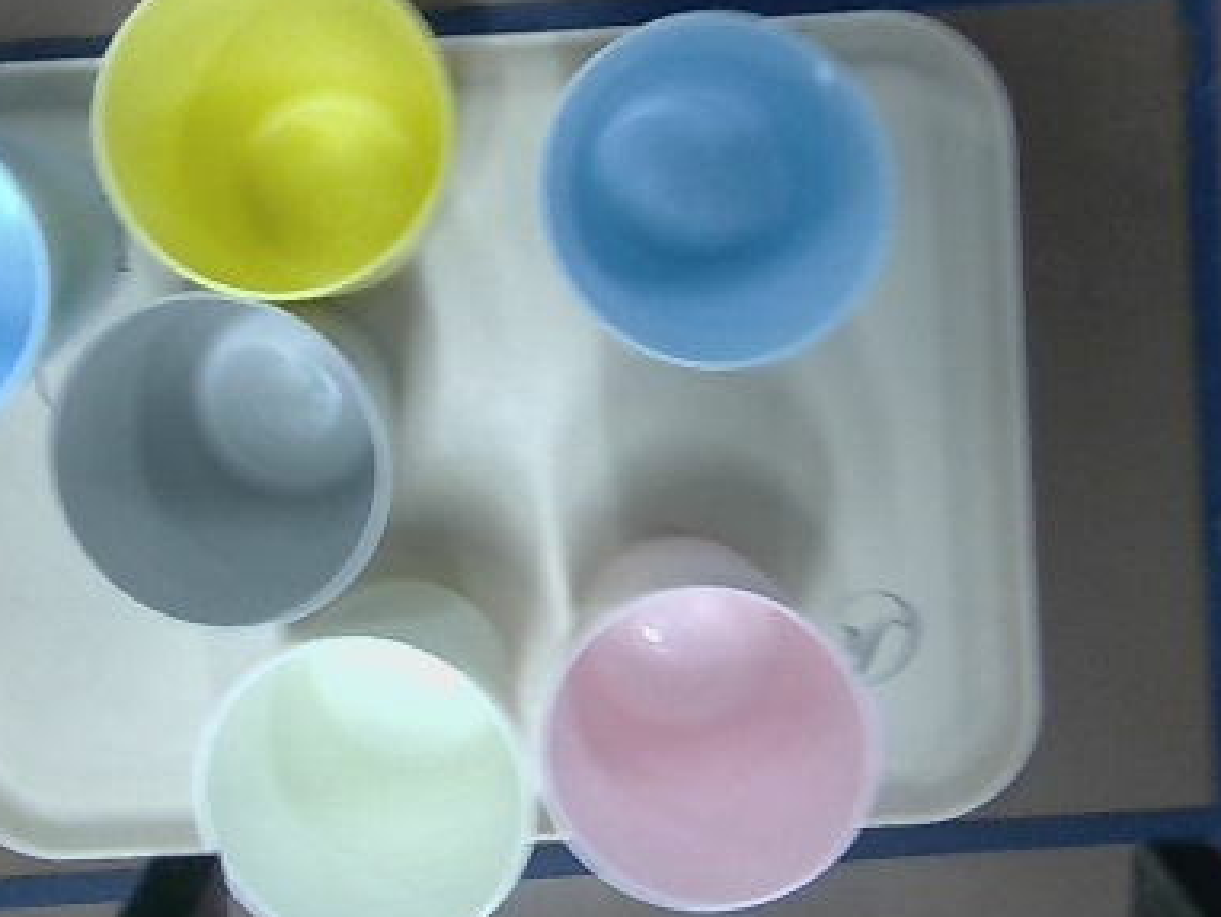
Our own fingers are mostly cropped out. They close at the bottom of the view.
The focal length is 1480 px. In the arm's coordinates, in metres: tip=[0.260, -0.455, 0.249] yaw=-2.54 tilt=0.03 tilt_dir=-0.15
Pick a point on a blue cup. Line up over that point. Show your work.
Blue cup: pixel (714, 174)
Where the gripper would land: (629, 474)
Gap right in the image ≈ 0.023 m
Gap up in the image ≈ 0.081 m
Image right, in the arm's axes = (cos(yaw), sin(yaw)) = (cos(-2.54), sin(-2.54)) = (-0.824, -0.566)
Image up, in the arm's axes = (-sin(yaw), cos(yaw)) = (0.566, -0.824)
Move = gap right · image right + gap up · image up = 0.023 · (-0.824, -0.566) + 0.081 · (0.566, -0.824) = (0.027, -0.080) m
New position = tip + move = (0.260, -0.455) + (0.027, -0.080) = (0.287, -0.535) m
Length of the move = √(0.027² + (-0.080)²) = 0.084 m
Lined up before the move (within 0.02 m)? 0.084 ≥ 0.02, so no
